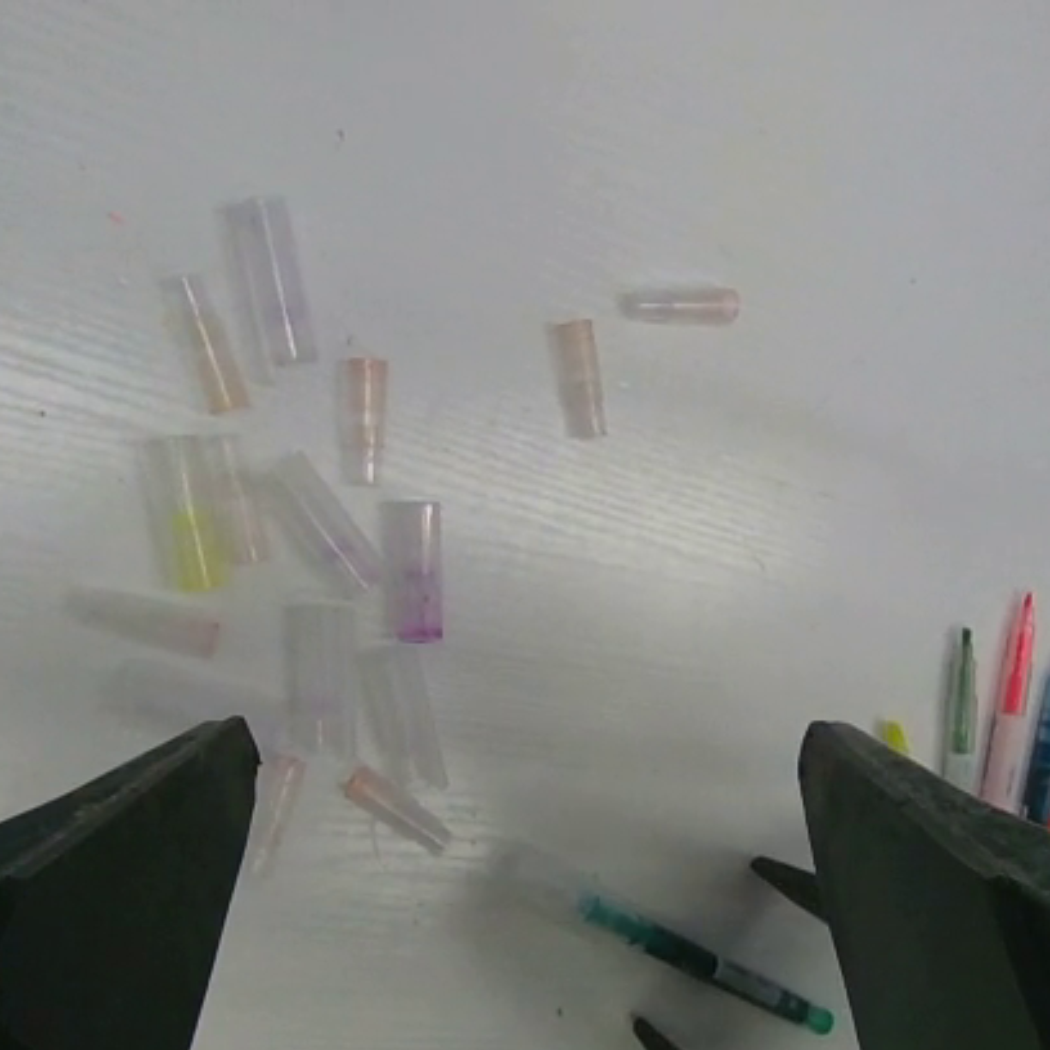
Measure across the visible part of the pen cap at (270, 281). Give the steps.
Actual size ~ 4.1 cm
Edges: (254, 198), (287, 365)
Apparent size = sqrt((287 - 254)**2 + (365 - 198)**2) = 170 px
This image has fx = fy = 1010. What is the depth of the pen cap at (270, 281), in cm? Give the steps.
Distance from the camera = focal length * actual size / apparent size = 1010 * 4.1 / 170 = 24.4 cm
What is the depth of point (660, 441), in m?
0.303
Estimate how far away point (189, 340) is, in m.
0.248
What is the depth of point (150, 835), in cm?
11.4
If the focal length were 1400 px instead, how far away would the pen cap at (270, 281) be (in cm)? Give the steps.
Distance from the camera = focal length * actual size / apparent size = 1400 * 4.1 / 170 = 33.8 cm
